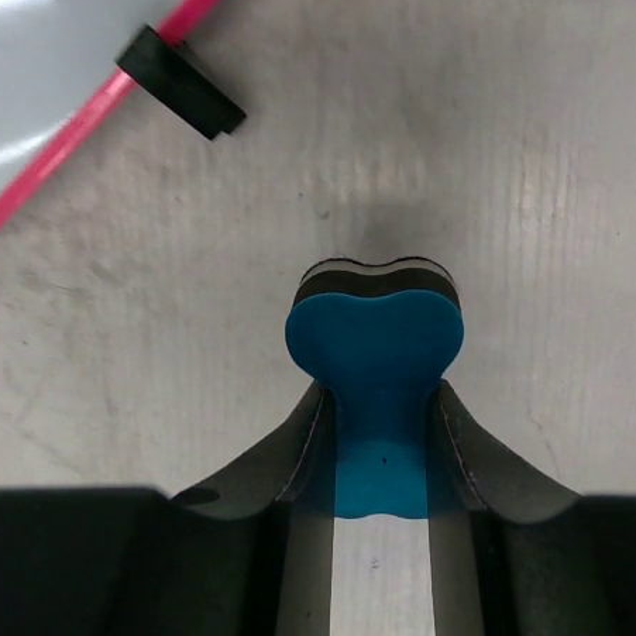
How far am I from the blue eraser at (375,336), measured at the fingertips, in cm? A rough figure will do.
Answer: Estimated at 3 cm.
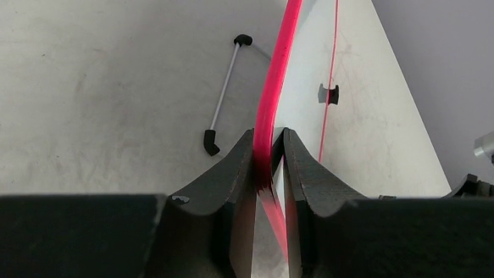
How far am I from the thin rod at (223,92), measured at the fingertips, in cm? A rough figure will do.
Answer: Estimated at 22 cm.
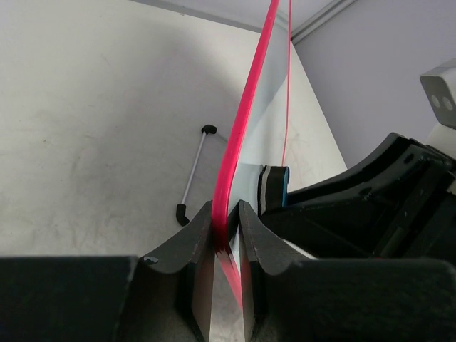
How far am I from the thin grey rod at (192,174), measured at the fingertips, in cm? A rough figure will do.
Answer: Estimated at 22 cm.
